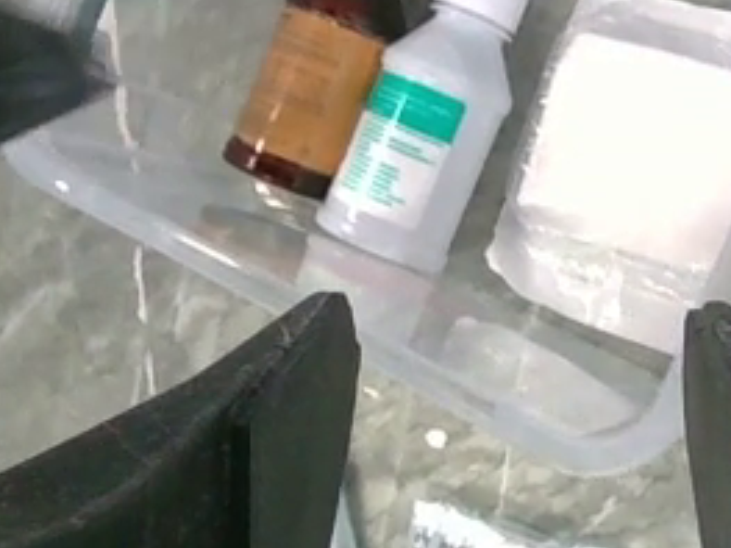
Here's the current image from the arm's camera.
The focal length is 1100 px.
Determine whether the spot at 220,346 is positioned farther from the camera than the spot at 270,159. Yes.
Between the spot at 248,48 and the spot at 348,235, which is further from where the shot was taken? The spot at 248,48.
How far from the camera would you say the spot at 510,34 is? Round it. About 36 cm.
